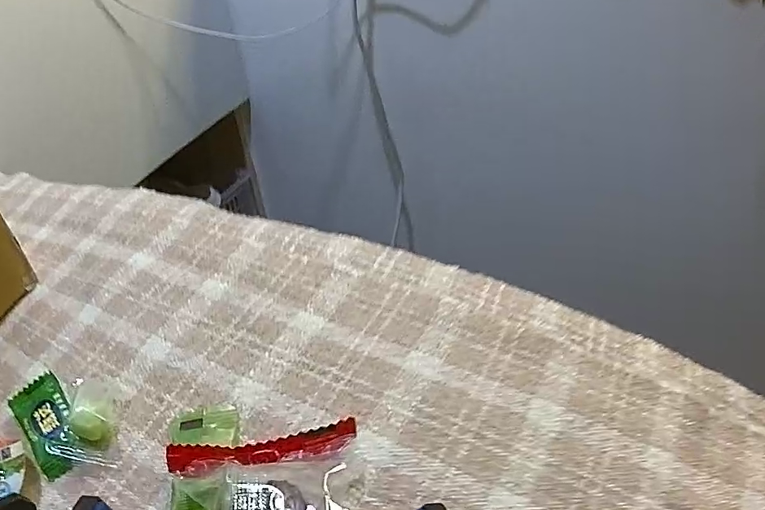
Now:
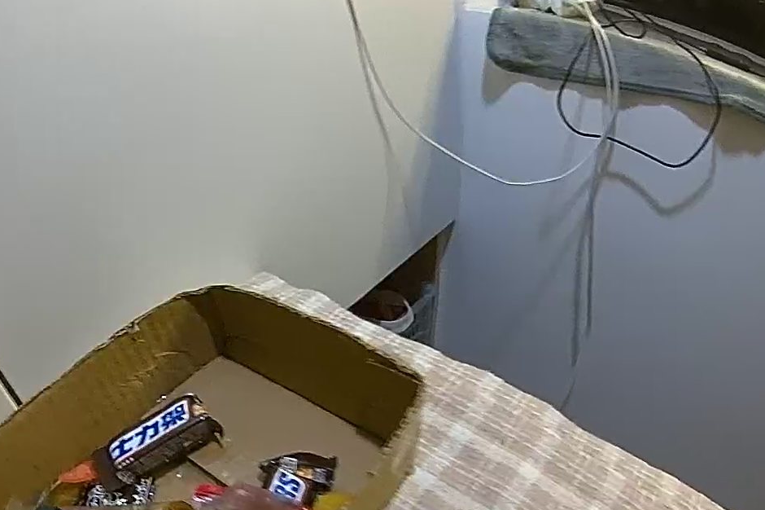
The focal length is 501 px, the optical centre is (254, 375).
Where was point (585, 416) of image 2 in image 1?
hidden
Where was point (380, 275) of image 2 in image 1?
[153, 162]
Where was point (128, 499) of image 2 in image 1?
out of view
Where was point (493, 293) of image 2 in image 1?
[305, 164]
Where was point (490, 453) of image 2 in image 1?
[105, 255]
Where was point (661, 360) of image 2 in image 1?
[492, 192]
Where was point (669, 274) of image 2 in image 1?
[471, 94]
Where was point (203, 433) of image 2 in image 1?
out of view
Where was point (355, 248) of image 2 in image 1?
[110, 138]
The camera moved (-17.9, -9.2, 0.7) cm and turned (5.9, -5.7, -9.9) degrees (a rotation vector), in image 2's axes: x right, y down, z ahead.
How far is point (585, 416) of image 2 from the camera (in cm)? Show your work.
Match in image 1: hidden, so can't triangulate
Estimated depth ≈ 67.5 cm
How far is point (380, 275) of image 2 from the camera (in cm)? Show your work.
Match in image 1: (153, 162)
Lens distortion: too large to triangulate
Estimated depth ≈ 59.4 cm
